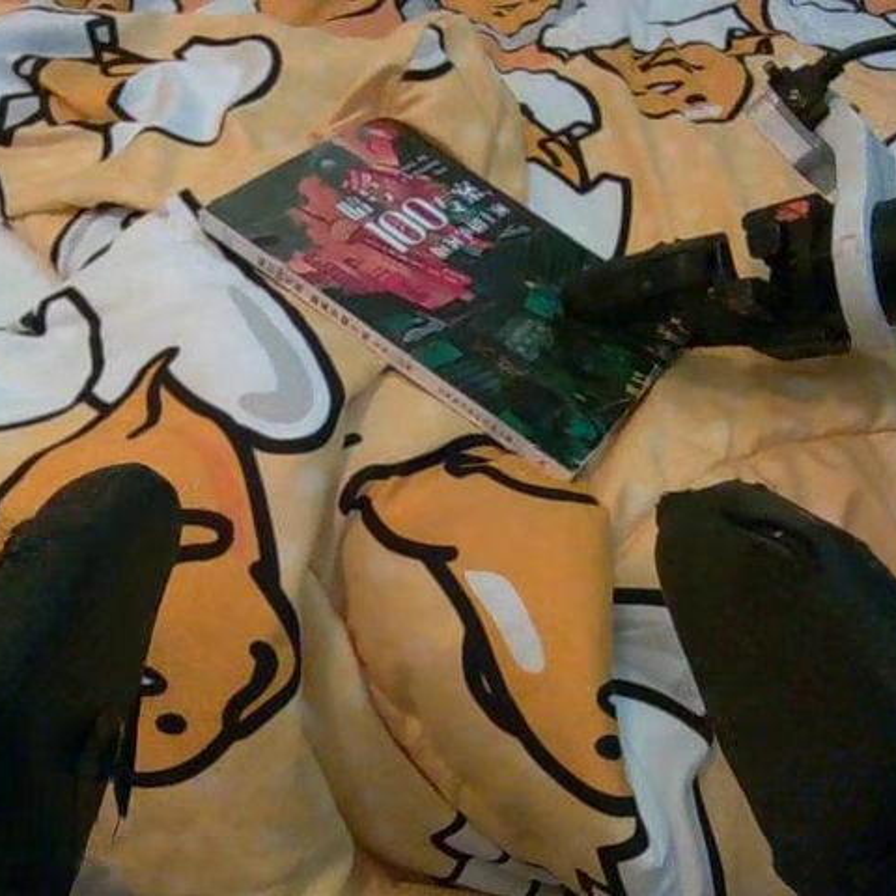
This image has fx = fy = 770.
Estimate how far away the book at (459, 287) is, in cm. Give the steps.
Physical size ≈ 19.9 cm
Edges: (282, 164), (631, 407)
Size in pixels = √((631 - 282)² + (407 - 164)²) = 425 px
Distance = focal length · physical size / size in pixels = 770 · 19.9 / 425 = 36.1 cm
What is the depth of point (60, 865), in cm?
7.0
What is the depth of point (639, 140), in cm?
45.6
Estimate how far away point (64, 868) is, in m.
0.070
